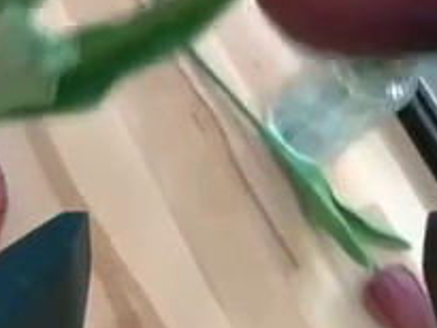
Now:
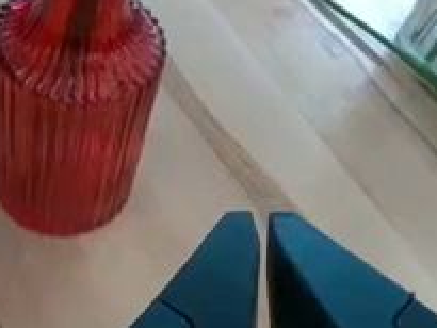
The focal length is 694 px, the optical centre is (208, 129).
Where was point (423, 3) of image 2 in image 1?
[290, 86]
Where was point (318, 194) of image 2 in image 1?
[159, 272]
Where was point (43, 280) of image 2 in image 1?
out of view
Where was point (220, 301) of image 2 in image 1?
on the gripper
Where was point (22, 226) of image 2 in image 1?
out of view
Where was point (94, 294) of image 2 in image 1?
out of view
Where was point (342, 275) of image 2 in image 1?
on the gripper
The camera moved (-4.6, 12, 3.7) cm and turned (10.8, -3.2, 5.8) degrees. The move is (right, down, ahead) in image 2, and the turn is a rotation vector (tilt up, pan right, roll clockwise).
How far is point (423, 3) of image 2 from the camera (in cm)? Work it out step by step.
Same point in image 1: (290, 86)
Lens distortion: small
Without the rotation = (290, 86) rotated by (-10.8, 3.2, -5.8) degrees = (332, 207)
Disparity in y = 207 − 3 = 204 px
Pixels from centre = 207 − 129 = 78 px
Depth = (focal length × move down − pixels from centre × move ahead) ÷ disparity = (694 × 12 − 78 × 3.7) ÷ 204 = (8328 − 288.6) ÷ 204 = 8039.4 ÷ 204 = 39.4 cm
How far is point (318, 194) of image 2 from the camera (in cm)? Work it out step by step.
Same point in image 1: (159, 272)
Lens distortion: small
Without the rotation = (159, 272) rotated by (-10.8, 3.2, -5.8) degrees = (219, 418)
Disparity in y = 418 − 194 = 224 px
Pixels from centre = 418 − 129 = 289 px
Depth = (focal length × move down − pixels from centre × move ahead) ÷ disparity = (694 × 12 − 289 × 3.7) ÷ 224 = (8328 − 1069.3) ÷ 224 = 7258.7 ÷ 224 = 32.4 cm
